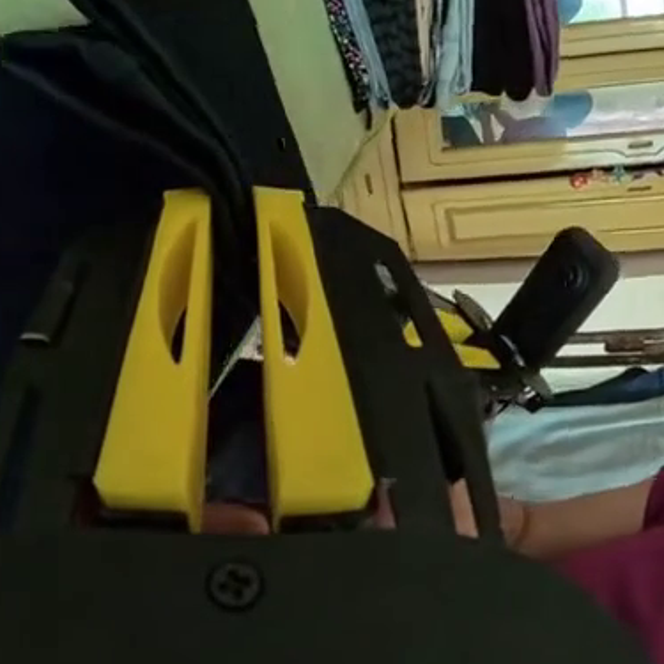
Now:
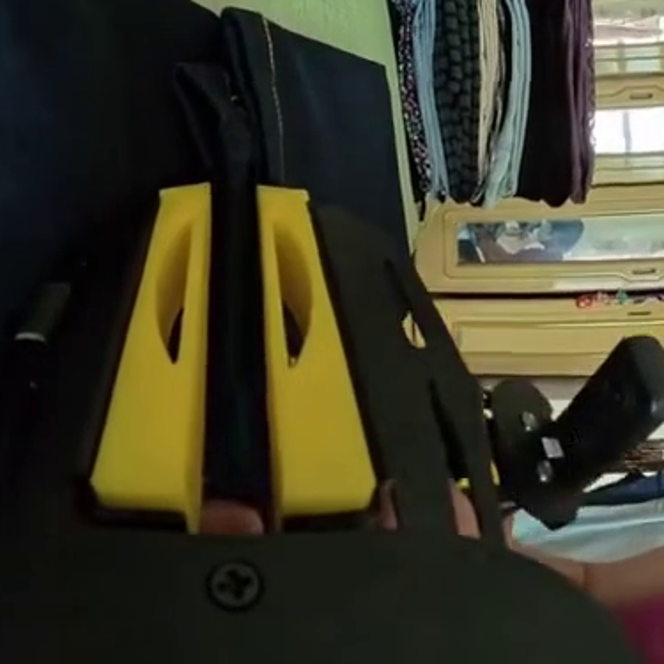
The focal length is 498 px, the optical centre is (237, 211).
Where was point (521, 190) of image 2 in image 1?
[477, 84]
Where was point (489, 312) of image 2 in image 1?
[482, 197]
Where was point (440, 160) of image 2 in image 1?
[376, 62]
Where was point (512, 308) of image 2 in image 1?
[505, 191]
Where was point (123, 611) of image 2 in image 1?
on the gripper
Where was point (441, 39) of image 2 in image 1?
out of view
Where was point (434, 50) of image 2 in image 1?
out of view
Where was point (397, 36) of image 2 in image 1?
out of view
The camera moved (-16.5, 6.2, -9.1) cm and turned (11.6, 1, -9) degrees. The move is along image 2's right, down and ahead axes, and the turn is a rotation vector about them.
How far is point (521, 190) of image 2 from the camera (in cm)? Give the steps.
Match in image 1: (477, 84)
Lens distortion: too large to triangulate
Estimated depth ≈ 104.9 cm
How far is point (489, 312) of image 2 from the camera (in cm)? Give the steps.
Match in image 1: (482, 197)
Lens distortion: too large to triangulate
Estimated depth ≈ 223.3 cm
